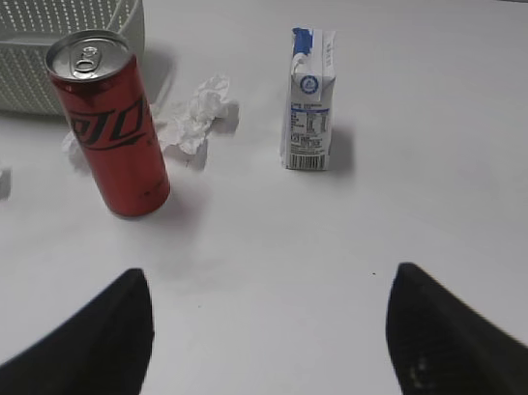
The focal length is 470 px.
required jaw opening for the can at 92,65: 5.2 cm
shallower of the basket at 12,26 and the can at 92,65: the can
